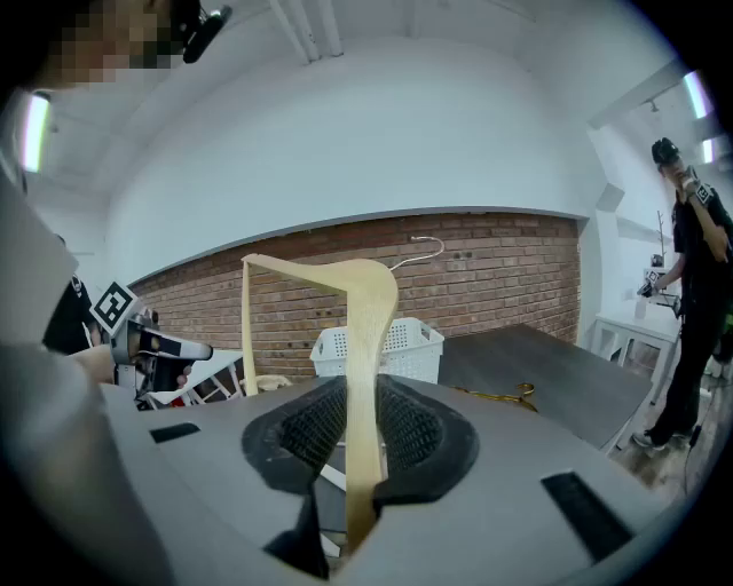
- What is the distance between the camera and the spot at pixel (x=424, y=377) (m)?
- 0.428 m
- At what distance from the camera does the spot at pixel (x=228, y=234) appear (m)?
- 0.802 m
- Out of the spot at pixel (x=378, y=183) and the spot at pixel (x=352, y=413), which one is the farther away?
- the spot at pixel (x=378, y=183)
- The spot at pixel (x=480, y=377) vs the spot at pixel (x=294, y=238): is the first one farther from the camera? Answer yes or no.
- no
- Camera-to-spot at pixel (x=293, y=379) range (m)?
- 0.998 m
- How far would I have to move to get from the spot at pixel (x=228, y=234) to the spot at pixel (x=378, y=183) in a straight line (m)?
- 0.845 m
